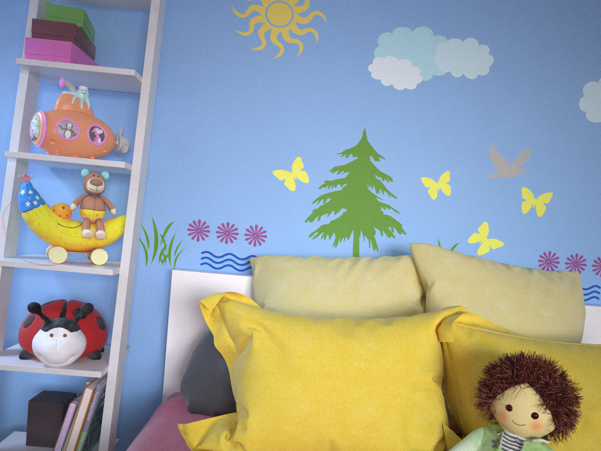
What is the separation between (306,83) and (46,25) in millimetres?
800

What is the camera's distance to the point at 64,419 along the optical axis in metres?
1.46

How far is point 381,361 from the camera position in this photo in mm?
1144

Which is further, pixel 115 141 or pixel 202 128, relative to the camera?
pixel 202 128

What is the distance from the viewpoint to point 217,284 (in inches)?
67.0

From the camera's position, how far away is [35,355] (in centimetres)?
153

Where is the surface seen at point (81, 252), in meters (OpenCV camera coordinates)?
(-0.65, 0.08, 1.55)

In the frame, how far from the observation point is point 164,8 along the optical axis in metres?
1.72

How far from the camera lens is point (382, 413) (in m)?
1.10

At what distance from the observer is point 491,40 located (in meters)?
1.82

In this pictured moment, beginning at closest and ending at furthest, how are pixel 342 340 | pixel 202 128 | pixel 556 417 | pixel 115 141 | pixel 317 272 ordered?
pixel 556 417 → pixel 342 340 → pixel 317 272 → pixel 115 141 → pixel 202 128

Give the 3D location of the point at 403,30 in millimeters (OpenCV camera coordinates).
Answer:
(346, -655, 1806)

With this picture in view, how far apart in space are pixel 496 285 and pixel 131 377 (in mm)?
1226

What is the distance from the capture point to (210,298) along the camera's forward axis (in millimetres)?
1317

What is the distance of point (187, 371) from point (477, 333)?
0.79 meters

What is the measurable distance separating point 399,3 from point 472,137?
1.68ft

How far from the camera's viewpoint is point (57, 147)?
1.52 meters

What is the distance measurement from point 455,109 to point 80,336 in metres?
1.39

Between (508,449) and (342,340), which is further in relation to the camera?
(342,340)

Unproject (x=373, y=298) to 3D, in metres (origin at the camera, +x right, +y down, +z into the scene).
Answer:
(0.20, 0.21, 1.47)

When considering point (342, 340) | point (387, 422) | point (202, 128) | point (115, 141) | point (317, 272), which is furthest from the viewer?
point (202, 128)

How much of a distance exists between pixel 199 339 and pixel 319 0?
119 cm
